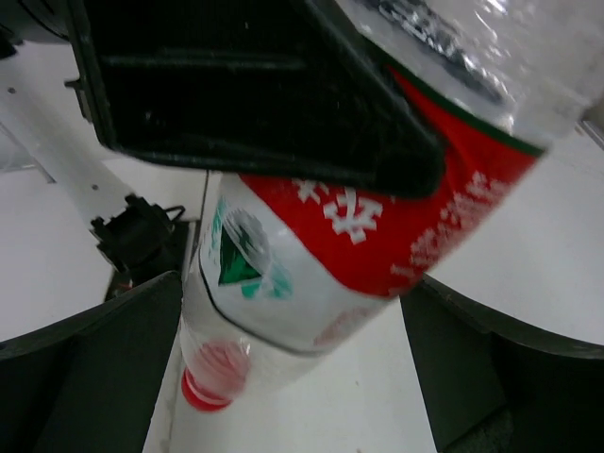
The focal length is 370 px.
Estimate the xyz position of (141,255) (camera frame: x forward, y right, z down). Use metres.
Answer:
(0.455, -0.199, 0.032)

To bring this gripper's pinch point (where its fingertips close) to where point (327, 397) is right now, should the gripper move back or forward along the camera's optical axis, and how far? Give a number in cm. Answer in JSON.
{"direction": "forward", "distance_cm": 27.3}

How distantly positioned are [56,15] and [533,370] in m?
0.194

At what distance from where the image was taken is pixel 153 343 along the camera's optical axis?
119 mm

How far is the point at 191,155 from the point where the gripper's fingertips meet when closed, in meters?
0.072

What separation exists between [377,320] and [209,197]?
0.365 metres

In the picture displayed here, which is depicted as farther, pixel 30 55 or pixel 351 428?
pixel 30 55

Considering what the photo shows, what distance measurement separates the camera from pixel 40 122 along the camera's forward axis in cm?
38.3

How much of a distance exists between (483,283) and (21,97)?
57.7 cm

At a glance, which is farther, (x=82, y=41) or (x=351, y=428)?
(x=351, y=428)

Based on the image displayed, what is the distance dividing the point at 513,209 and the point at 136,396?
59.9 centimetres

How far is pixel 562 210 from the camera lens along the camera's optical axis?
1.836 ft

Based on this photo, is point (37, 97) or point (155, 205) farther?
point (155, 205)

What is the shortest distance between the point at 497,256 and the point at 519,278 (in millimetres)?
42

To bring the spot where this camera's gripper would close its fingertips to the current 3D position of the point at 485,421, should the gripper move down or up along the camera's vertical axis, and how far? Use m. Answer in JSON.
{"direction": "down", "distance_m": 0.022}

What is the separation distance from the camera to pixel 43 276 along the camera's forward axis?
0.574 meters

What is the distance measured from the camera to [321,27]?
0.232ft

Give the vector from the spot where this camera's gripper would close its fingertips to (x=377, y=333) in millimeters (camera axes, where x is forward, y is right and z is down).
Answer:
(316, 97, 111)

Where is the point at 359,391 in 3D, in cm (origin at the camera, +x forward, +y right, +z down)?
(42.3, 6.3, 18.5)

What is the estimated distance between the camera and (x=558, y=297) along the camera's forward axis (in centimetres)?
47.0

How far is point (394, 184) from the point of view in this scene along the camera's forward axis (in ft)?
0.253

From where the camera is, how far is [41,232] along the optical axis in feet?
2.096

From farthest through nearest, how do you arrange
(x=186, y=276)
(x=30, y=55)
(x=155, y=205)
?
(x=30, y=55) > (x=186, y=276) > (x=155, y=205)

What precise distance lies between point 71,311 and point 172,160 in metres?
0.545

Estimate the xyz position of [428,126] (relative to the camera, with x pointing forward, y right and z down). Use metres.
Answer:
(0.072, 0.024, -0.020)

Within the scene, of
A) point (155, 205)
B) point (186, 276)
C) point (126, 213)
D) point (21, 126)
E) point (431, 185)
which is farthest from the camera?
point (186, 276)

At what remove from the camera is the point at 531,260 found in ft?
1.672
